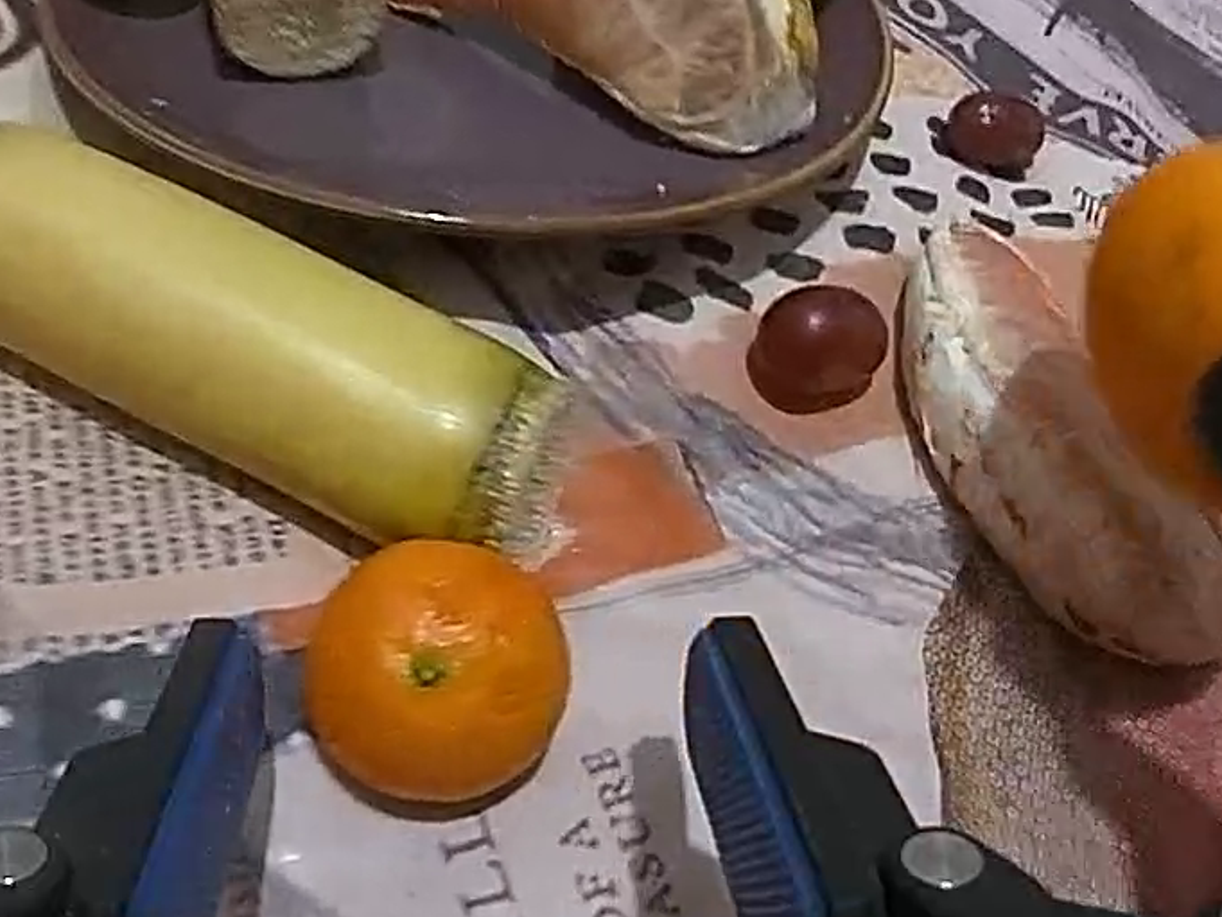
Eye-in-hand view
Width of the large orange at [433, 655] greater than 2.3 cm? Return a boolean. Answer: True
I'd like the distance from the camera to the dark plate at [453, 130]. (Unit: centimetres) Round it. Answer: 22
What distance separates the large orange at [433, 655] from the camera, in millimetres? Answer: 129
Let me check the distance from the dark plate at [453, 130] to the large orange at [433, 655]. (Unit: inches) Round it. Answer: 5
